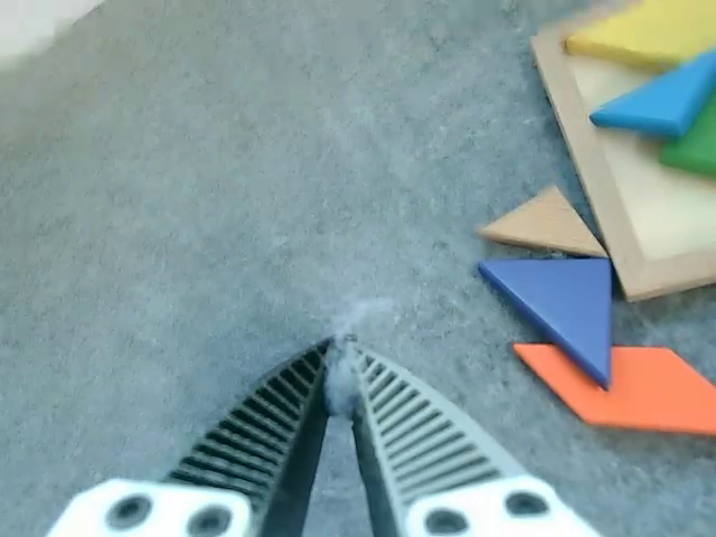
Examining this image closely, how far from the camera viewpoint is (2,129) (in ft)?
1.483

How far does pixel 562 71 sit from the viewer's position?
8.12 inches

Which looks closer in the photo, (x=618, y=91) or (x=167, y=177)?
(x=618, y=91)

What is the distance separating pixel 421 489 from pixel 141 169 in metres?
0.310

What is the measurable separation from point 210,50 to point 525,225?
25.5 cm

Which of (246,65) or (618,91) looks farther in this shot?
(246,65)

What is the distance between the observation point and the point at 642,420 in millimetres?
155

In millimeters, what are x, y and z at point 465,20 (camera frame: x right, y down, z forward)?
(53, -121, 248)

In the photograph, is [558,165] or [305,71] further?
[305,71]

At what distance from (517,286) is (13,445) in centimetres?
30.6

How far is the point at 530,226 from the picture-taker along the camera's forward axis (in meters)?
0.191

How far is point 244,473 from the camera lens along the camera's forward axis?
84 mm

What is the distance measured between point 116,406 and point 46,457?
0.058 meters

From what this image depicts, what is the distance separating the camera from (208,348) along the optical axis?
257 millimetres

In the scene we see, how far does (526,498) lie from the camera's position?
0.076 m

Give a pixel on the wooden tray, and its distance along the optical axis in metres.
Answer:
[589, 169], 0.189 metres

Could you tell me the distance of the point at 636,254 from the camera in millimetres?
173

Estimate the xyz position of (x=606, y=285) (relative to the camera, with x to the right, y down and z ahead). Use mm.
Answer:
(84, 6, 171)
